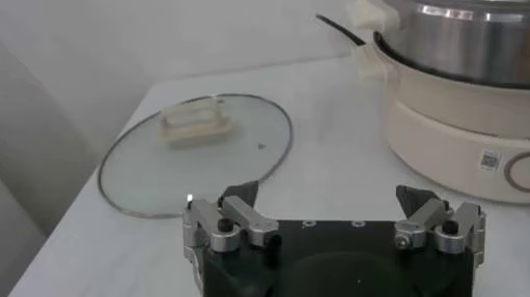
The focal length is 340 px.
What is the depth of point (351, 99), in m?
0.572
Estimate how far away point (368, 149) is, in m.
0.461
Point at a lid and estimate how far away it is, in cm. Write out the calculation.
Position in the image: (210, 144)
Opposite edges: (101, 190), (288, 116)
Apparent span = √((288 - 101)² + (190 - 116)²) = 201 px
True span ≈ 27.4 cm
Distance = focal length · true span / apparent span = 340 · 27.4 / 201 = 46.3 cm
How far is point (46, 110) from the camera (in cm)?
72.4
